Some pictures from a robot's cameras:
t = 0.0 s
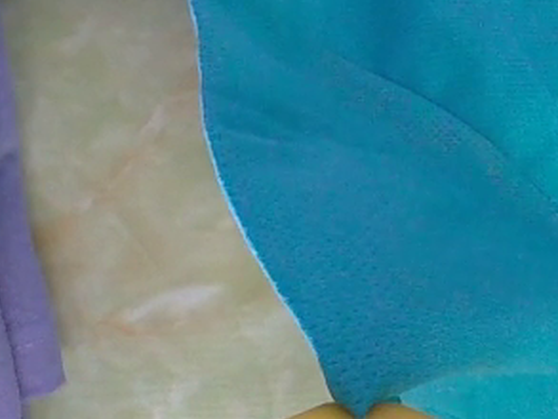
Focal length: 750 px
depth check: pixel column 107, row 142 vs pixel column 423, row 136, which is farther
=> When pixel column 107, row 142 and pixel column 423, row 136 are compared by camera distance, the farther is pixel column 107, row 142.
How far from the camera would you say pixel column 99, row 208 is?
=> In this image, the depth of pixel column 99, row 208 is roughly 22.2 cm.
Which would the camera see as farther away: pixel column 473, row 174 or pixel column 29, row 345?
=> Of pixel column 473, row 174 and pixel column 29, row 345, the more distant from the viewpoint is pixel column 29, row 345.
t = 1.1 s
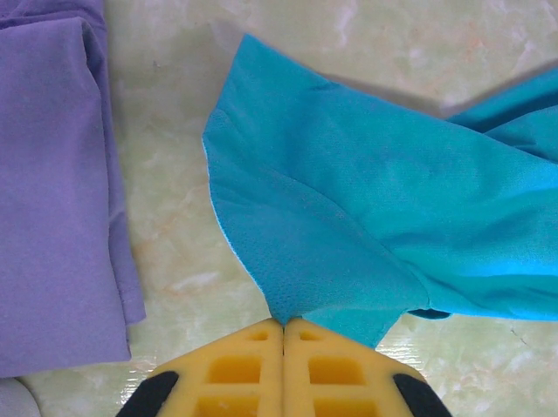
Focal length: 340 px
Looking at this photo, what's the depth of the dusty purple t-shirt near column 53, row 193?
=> Along the camera's viewing axis, the dusty purple t-shirt near column 53, row 193 is 17.9 cm out.
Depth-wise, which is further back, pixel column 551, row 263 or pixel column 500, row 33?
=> When pixel column 551, row 263 and pixel column 500, row 33 are compared by camera distance, the farther is pixel column 500, row 33.
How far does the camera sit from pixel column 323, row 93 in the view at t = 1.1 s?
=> Pixel column 323, row 93 in the view at t = 1.1 s is at a depth of 22.2 cm.
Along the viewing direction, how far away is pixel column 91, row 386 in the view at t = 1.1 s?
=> Seen from the camera, pixel column 91, row 386 in the view at t = 1.1 s lies at a depth of 21.0 cm.
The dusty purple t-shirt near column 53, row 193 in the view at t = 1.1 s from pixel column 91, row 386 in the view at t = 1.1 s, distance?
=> As the crow flies, the dusty purple t-shirt near column 53, row 193 in the view at t = 1.1 s to pixel column 91, row 386 in the view at t = 1.1 s is 12.3 cm.
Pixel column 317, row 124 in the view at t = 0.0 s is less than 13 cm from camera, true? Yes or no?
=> No.
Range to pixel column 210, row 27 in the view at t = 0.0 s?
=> The camera sees pixel column 210, row 27 in the view at t = 0.0 s at a depth of 20.4 cm.
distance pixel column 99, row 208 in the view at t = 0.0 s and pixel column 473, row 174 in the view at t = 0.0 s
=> Measured in 3D, the distance from pixel column 99, row 208 in the view at t = 0.0 s to pixel column 473, row 174 in the view at t = 0.0 s is 10.8 cm.
